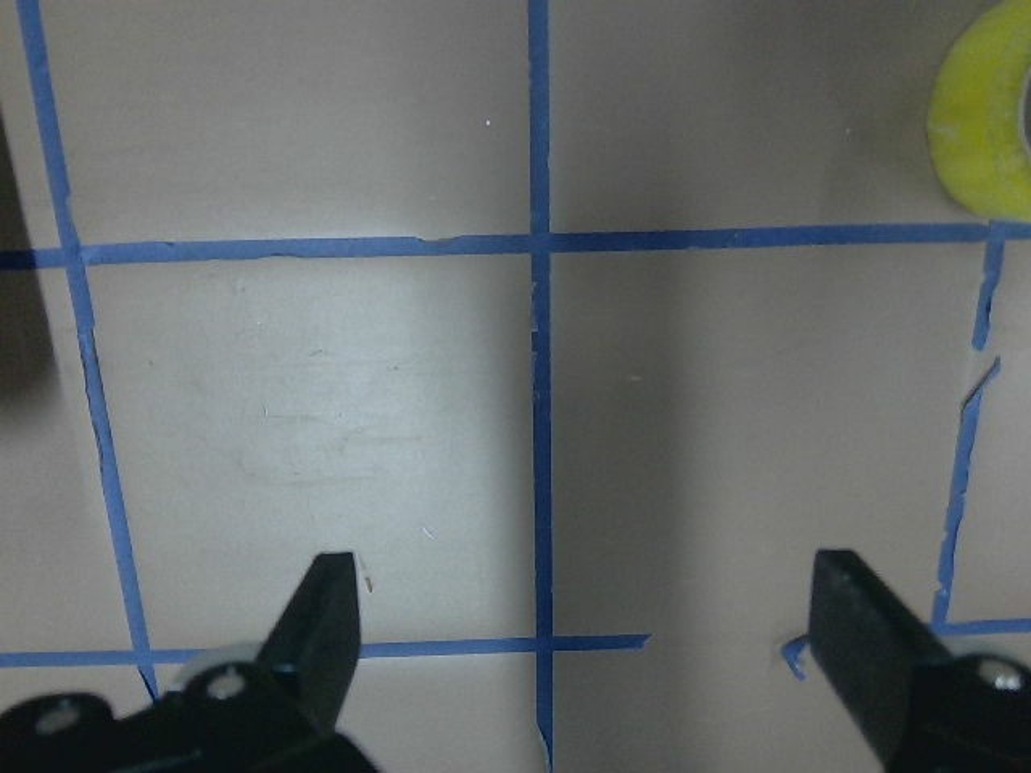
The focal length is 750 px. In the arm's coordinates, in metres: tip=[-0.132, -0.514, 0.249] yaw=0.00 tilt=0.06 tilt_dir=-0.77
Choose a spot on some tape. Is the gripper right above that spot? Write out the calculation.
Tape: pixel (978, 103)
Spot straight below the gripper: (539, 341)
Error right in the image ≈ 0.197 m
Error up in the image ≈ 0.111 m
Image right, in the arm's axes = (cos(yaw), sin(yaw)) = (cos(0.00), sin(0.00)) = (1.000, 0.000)
Image up, in the arm's axes = (-sin(yaw), cos(yaw)) = (0.000, 1.000)
Move = error right * image right + error up * image up = 0.197 * (1.000, 0.000) + 0.111 * (0.000, 1.000) = (0.197, 0.111) m
Target = tip + move = (-0.132, -0.514) + (0.197, 0.111) = (0.065, -0.403) m
Length of the move = sqrt(0.197^2 + 0.111^2) = 0.226 m
Lined up (within 0.02 m)? 0.226 >= 0.02, so no
